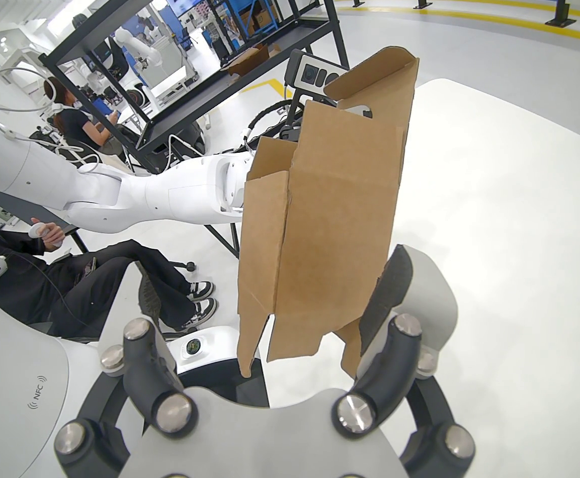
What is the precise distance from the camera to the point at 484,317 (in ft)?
0.94

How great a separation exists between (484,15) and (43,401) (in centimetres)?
291.4

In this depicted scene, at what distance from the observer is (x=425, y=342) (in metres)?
0.08

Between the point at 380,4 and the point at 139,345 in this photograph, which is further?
the point at 380,4

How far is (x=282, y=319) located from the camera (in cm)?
13.8

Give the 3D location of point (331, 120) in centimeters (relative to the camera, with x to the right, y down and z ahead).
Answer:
(2.0, -5.9, 12.2)

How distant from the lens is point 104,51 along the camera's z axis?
1.39m

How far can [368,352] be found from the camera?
0.08 m

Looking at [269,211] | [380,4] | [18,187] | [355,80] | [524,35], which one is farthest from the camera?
[380,4]

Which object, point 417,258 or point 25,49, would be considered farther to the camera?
point 25,49

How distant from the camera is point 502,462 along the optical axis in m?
0.21

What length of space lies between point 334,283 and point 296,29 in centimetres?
112.9

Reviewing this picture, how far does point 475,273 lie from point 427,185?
0.17 meters

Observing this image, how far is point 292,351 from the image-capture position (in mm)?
152

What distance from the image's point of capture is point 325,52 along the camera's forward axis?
239.3cm

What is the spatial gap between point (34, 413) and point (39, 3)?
5859mm

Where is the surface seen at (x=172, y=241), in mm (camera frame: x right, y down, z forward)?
(-794, 29, 1600)

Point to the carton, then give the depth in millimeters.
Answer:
[334,198], 126 millimeters
